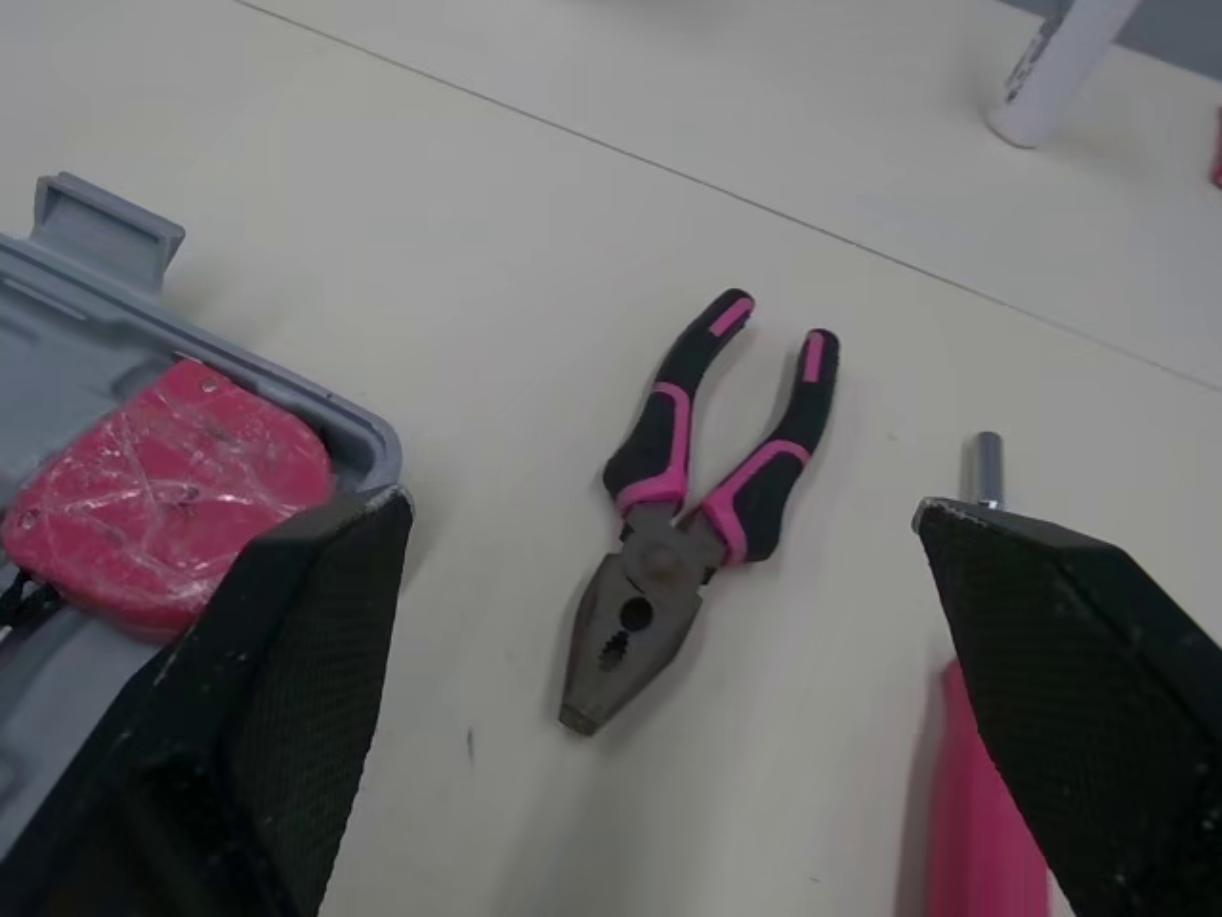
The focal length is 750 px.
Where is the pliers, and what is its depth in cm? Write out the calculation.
Position in the image: (638, 606)
Endpoints: (606, 486), (762, 559)
Apparent size = sqrt((762 - 606)**2 + (559 - 486)**2) = 172 px
Real size ~ 4.4 cm
Distance from the camera = focal length * real size / apparent size = 750 * 4.4 / 172 = 19.2 cm
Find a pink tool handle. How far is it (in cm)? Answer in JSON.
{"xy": [965, 883], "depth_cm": 14.5}
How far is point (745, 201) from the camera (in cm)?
31.4
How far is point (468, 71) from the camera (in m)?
0.333
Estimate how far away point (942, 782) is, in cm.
16.8
